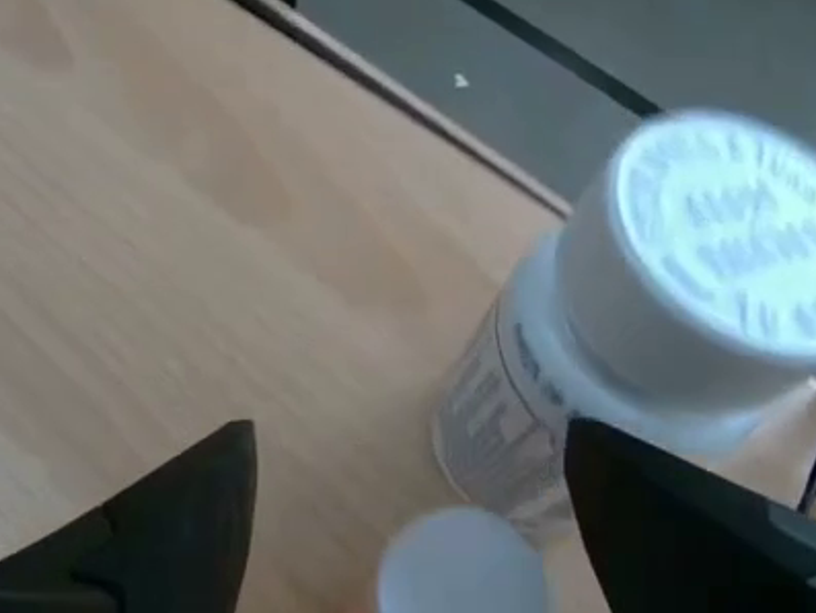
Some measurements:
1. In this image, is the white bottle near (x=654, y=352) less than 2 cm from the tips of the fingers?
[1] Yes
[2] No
2
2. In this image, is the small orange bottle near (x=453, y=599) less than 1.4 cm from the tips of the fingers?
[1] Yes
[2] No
2
